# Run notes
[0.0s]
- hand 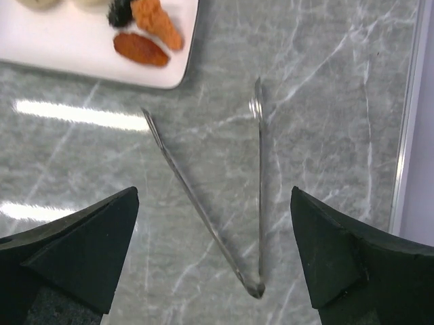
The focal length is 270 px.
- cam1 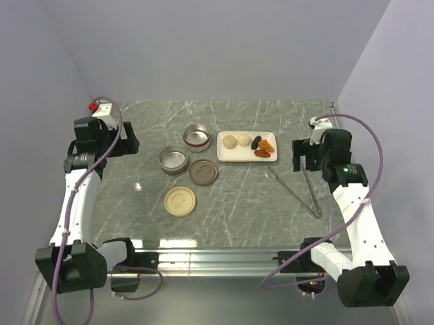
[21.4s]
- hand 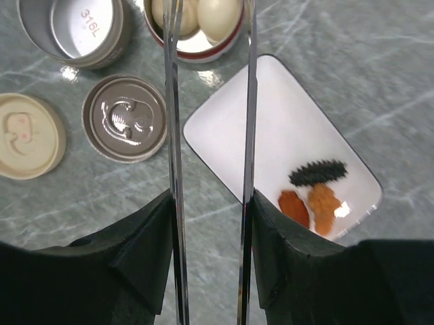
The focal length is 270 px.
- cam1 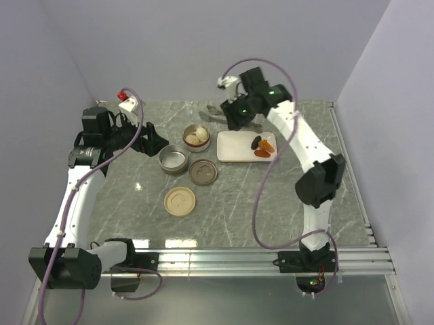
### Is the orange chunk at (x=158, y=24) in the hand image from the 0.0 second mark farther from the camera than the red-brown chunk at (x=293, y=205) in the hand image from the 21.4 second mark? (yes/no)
No.

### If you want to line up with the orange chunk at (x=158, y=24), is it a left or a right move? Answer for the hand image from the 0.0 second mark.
Left.

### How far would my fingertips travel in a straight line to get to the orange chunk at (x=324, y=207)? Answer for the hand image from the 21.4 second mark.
~23.0 centimeters.

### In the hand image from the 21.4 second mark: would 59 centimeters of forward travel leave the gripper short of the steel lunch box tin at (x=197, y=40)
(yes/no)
No.

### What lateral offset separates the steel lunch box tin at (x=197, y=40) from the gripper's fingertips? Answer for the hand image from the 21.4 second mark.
Left: 2.9 centimeters.

